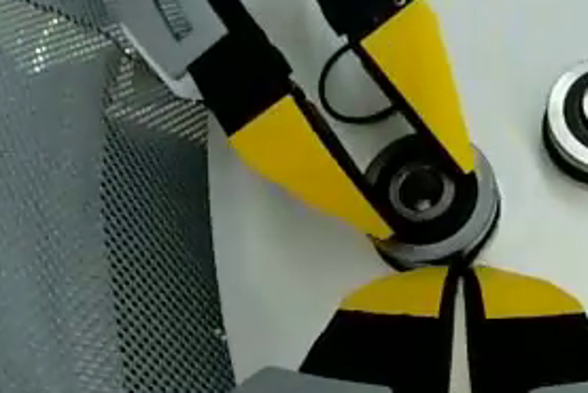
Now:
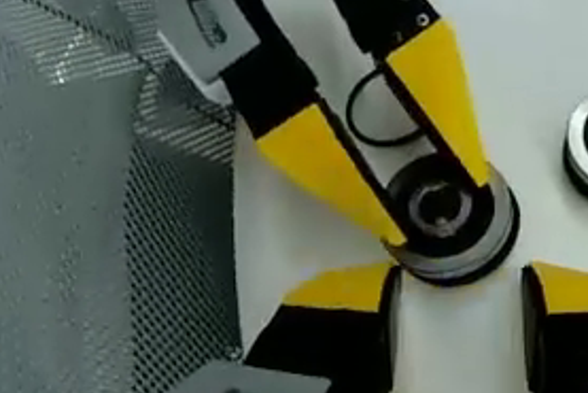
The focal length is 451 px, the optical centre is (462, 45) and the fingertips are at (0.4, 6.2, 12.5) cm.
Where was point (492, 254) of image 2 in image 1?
[476, 240]
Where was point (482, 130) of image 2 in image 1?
[466, 117]
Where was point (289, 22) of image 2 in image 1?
[259, 5]
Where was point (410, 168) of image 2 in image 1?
[390, 150]
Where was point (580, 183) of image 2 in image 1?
[561, 160]
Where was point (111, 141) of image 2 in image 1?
[86, 128]
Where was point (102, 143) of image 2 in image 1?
[78, 131]
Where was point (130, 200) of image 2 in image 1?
[106, 190]
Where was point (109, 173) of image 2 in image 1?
[85, 162]
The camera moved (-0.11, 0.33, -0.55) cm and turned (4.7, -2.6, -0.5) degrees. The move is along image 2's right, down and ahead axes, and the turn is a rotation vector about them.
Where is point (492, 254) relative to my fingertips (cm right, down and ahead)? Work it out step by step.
In image 1: (476, 240)
Lens distortion: too large to triangulate
Estimated depth ≈ 11.9 cm
Right of the camera ≈ 0.8 cm
Down from the camera ≈ 6.0 cm
Offset = (right, down, depth) − fingertips = (0.8, 6.0, 11.9) − (0.4, 6.2, 12.5) = (0.4, -0.2, -0.6) cm
Between the fingers? yes
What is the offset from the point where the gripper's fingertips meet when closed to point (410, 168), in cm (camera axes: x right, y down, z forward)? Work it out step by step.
In image 1: (390, 150)
Lens distortion: too large to triangulate
Estimated depth ≈ 13.8 cm
Right of the camera = (x − centre x) × depth ÷ focal length = (410 − 462) × 13.8 ÷ 451 = -1.6 cm
Down from the camera = (y − centre y) × depth ÷ focal length = (168 − 45) × 13.8 ÷ 451 = 3.8 cm
Offset = (right, down, depth) − fingertips = (-1.6, 3.8, 13.8) − (0.4, 6.2, 12.5) = (-2.0, -2.4, 1.3) cm
Between the fingers? no
